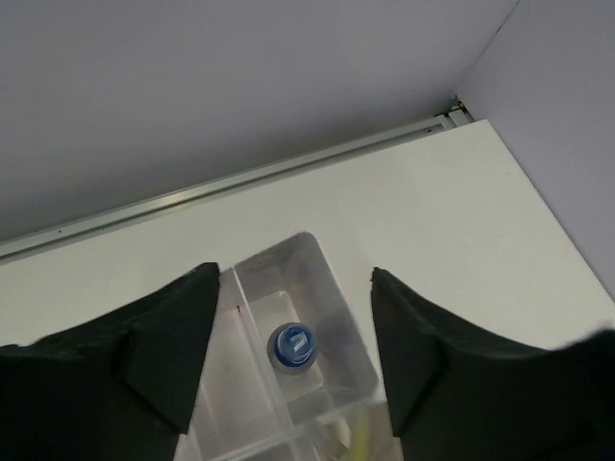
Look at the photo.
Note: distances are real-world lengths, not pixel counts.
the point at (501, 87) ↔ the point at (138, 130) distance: 38.9 centimetres
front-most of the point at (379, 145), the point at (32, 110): the point at (32, 110)
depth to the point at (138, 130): 31.0 centimetres
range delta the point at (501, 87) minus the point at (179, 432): 32.0 centimetres
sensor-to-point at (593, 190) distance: 37.3 centimetres
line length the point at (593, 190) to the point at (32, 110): 48.9 centimetres
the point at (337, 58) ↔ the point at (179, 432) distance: 32.3 centimetres
